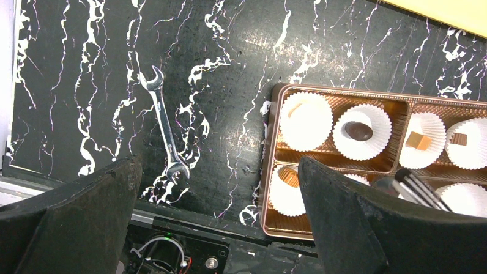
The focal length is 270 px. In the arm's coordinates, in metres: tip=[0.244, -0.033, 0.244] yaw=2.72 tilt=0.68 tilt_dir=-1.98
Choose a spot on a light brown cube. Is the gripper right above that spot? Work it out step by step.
Light brown cube: at (419, 142)
Spot straight below the gripper: (223, 111)
Offset right in the picture ≈ 0.264 m
Offset up in the picture ≈ -0.038 m
Picture right, in the arm's axes = (cos(yaw), sin(yaw)) = (cos(2.72), sin(2.72)) = (-0.912, 0.409)
Picture up, in the arm's axes = (-sin(yaw), cos(yaw)) = (-0.409, -0.912)
Move = offset right × picture right + offset up × picture up = 0.264 × (-0.912, 0.409) + (-0.038) × (-0.409, -0.912) = (-0.225, 0.143) m
Target = tip + move = (0.244, -0.033) + (-0.225, 0.143) = (0.019, 0.110) m
Length of the move = √((-0.225)² + 0.143²) = 0.267 m
Lined up (within 0.02 m)? 0.267 ≥ 0.02, so no
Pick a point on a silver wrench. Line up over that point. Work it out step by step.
Silver wrench: at (176, 168)
Spot straight below the gripper: (223, 111)
Offset right in the picture ≈ -0.070 m
Offset up in the picture ≈ -0.086 m
Picture right, in the arm's axes = (cos(yaw), sin(yaw)) = (cos(2.72), sin(2.72)) = (-0.912, 0.409)
Picture up, in the arm's axes = (-sin(yaw), cos(yaw)) = (-0.409, -0.912)
Move = offset right × picture right + offset up × picture up = -0.070 × (-0.912, 0.409) + (-0.086) × (-0.409, -0.912) = (0.099, 0.050) m
Target = tip + move = (0.244, -0.033) + (0.099, 0.050) = (0.343, 0.017) m
Length of the move = √(0.099² + 0.050²) = 0.111 m
Lined up before the move (within 0.02 m)? 0.111 ≥ 0.02, so no
